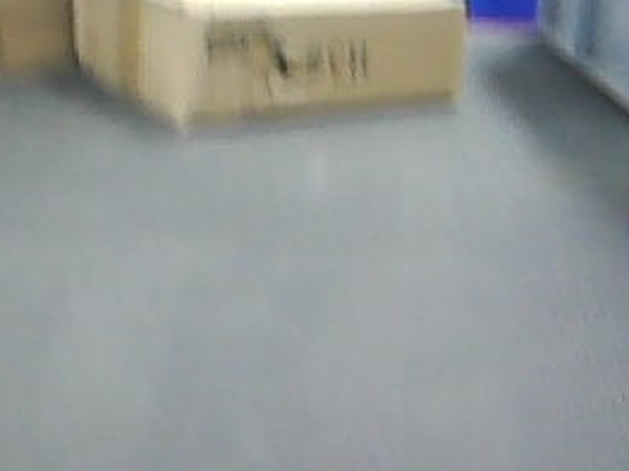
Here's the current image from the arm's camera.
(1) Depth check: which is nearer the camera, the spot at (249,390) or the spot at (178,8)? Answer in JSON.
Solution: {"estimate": "spot at (249,390)"}
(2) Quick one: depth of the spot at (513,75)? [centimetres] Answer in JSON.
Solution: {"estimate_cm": 102.6}
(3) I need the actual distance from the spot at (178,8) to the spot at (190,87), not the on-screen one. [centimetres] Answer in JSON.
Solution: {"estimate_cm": 5.4}
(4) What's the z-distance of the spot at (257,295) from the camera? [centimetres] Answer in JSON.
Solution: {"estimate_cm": 57.3}
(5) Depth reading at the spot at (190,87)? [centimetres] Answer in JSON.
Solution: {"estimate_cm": 84.7}
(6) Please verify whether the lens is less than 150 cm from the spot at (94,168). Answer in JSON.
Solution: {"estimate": true}
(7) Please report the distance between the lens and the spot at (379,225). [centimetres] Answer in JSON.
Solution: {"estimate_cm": 66.9}
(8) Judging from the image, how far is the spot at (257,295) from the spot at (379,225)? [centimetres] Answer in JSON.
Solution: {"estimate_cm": 12.1}
